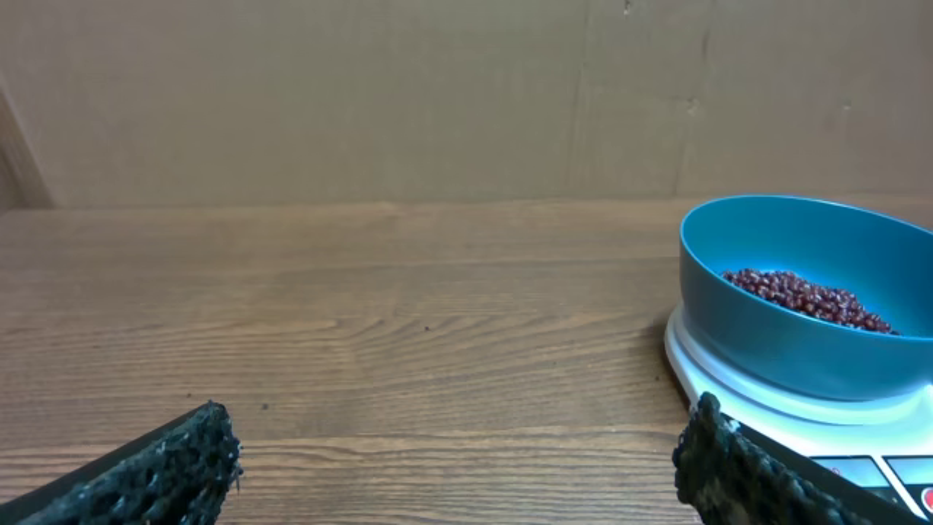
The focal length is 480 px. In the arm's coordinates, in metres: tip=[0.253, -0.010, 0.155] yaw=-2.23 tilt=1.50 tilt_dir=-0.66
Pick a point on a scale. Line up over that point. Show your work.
Scale: at (757, 394)
Going straight down, the gripper lands: below the picture
Gap right in the picture ≈ 0.172 m
Gap up in the picture ≈ 0.139 m
Picture right, in the arm's axes = (cos(yaw), sin(yaw)) = (cos(-2.23), sin(-2.23)) = (-0.612, -0.790)
Picture up, in the arm's axes = (-sin(yaw), cos(yaw)) = (0.790, -0.612)
Move = gap right · picture right + gap up · picture up = 0.172 · (-0.612, -0.790) + 0.139 · (0.790, -0.612) = (0.005, -0.221) m
Target = tip + move = (0.253, -0.010) + (0.005, -0.221) = (0.258, -0.231) m
Length of the move = √(0.005² + (-0.221)²) = 0.221 m
Lined up before moving (within 0.02 m)? 0.221 ≥ 0.02, so no
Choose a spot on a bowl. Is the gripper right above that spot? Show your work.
Bowl: at (809, 344)
Going straight down, the gripper lands: below the picture
Gap right in the picture ≈ 0.174 m
Gap up in the picture ≈ 0.122 m
Picture right, in the arm's axes = (cos(yaw), sin(yaw)) = (cos(-2.23), sin(-2.23)) = (-0.612, -0.790)
Picture up, in the arm's axes = (-sin(yaw), cos(yaw)) = (0.790, -0.612)
Move = gap right · picture right + gap up · picture up = 0.174 · (-0.612, -0.790) + 0.122 · (0.790, -0.612) = (-0.010, -0.212) m
Target = tip + move = (0.253, -0.010) + (-0.010, -0.212) = (0.243, -0.222) m
Length of the move = √((-0.010)² + (-0.212)²) = 0.212 m
Lined up (within 0.02 m)? 0.212 ≥ 0.02, so no
